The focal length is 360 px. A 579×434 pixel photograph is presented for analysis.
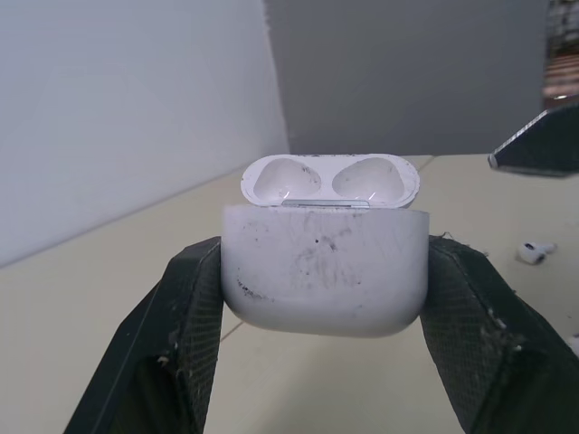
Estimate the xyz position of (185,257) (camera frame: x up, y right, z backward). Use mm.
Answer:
(-9, -24, -79)

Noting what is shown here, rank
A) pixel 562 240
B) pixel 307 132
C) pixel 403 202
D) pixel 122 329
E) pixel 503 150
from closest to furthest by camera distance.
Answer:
pixel 122 329 < pixel 403 202 < pixel 503 150 < pixel 562 240 < pixel 307 132

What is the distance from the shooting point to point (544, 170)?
0.397ft

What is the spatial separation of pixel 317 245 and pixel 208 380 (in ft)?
0.117

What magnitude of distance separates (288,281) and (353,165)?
0.035 meters

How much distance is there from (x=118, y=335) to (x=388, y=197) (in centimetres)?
6.8

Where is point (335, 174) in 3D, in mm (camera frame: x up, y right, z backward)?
(11, 11, -91)

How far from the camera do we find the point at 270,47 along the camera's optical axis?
81.7cm

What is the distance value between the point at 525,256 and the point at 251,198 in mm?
258

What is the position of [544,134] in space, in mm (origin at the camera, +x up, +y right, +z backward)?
(30, 88, -123)

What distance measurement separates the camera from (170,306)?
0.216ft

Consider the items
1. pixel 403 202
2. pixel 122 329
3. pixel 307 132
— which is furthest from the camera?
pixel 307 132

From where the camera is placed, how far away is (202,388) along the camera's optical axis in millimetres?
69

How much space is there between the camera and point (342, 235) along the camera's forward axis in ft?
0.250

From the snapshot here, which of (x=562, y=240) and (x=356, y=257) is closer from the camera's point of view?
(x=356, y=257)

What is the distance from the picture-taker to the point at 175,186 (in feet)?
2.219

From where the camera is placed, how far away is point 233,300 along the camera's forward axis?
3.23 inches

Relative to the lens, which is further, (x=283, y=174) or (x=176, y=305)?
(x=283, y=174)

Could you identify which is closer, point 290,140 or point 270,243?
point 270,243

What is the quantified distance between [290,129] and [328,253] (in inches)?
33.20

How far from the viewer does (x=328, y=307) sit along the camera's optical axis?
0.077 metres

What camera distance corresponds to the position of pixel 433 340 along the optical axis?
81mm

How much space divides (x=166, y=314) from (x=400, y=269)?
47mm
